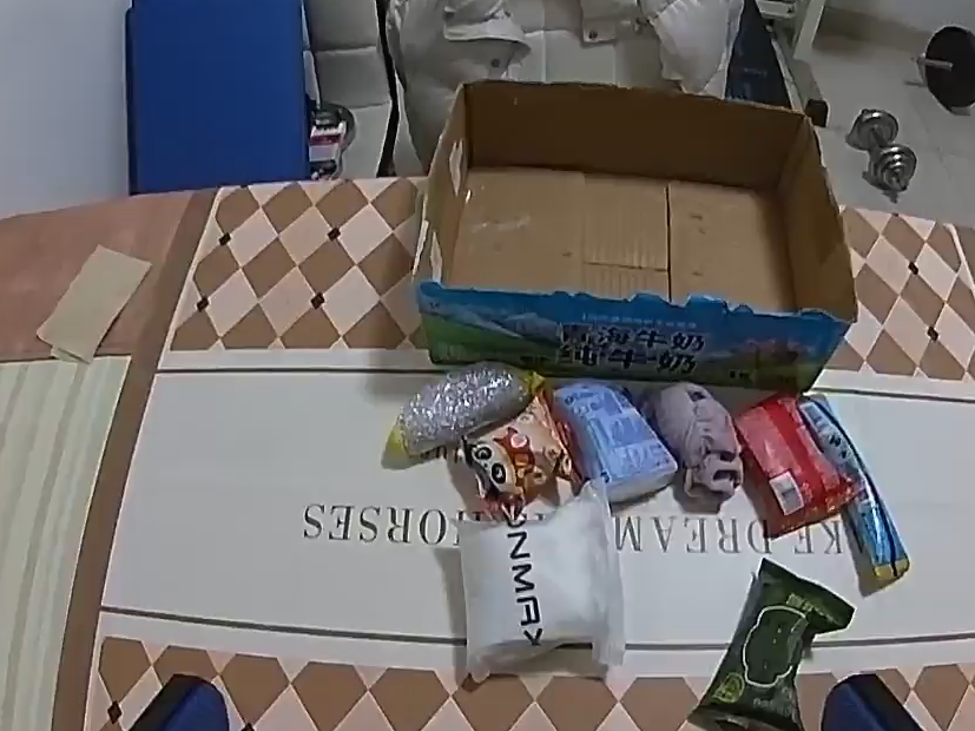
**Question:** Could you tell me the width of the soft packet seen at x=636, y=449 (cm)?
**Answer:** 6.5 cm.

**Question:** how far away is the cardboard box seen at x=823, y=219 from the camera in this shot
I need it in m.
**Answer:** 0.571 m.

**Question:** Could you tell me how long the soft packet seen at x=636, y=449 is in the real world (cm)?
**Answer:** 10.3 cm.

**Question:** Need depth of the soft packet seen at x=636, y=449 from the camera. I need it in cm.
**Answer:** 52.6 cm.

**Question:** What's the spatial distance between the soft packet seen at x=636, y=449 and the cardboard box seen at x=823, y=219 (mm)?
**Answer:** 278 mm.

